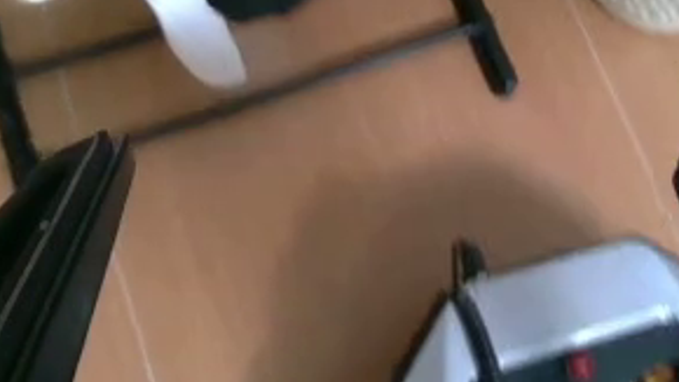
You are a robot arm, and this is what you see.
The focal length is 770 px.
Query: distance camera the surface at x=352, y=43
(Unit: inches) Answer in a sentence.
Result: Measured from the camera, the surface at x=352, y=43 is 49.3 inches away.
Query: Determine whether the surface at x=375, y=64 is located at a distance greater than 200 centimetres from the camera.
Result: Nope.
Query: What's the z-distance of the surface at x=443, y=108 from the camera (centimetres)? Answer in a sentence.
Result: From where the picture was taken, the surface at x=443, y=108 is about 123.1 centimetres away.
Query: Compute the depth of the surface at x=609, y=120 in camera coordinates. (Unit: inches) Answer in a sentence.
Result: The camera is separated from the surface at x=609, y=120 by 48.5 inches.
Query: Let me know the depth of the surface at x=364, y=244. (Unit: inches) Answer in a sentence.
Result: In this image, the depth of the surface at x=364, y=244 is roughly 46.3 inches.
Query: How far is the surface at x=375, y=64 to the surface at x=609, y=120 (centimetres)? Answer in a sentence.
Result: A string stretched from the surface at x=375, y=64 to the surface at x=609, y=120 would measure 39.3 centimetres.
